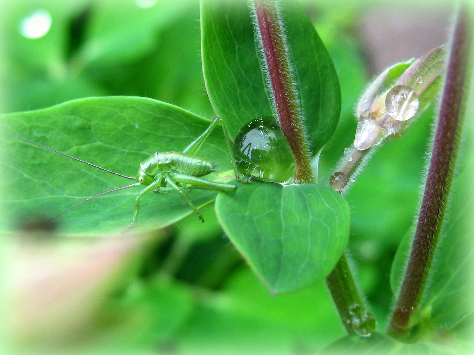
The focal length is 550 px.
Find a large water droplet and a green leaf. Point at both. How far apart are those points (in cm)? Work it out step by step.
Large water droplet: pixel (264, 151), depth ≈ 7.5 cm
Green leaf: pixel (286, 231), depth ≈ 6.5 cm
Gap in the image plane ≈ 1.0 cm
Depth gap = 7.5 - 6.5 = 1.0 cm
Total distance = √(gap in the image plane² + depth gap²) = √(1.0² + 1.0²) = 1.4 cm
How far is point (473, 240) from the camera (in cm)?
7.8
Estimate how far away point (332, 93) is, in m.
0.08
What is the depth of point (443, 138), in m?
0.07
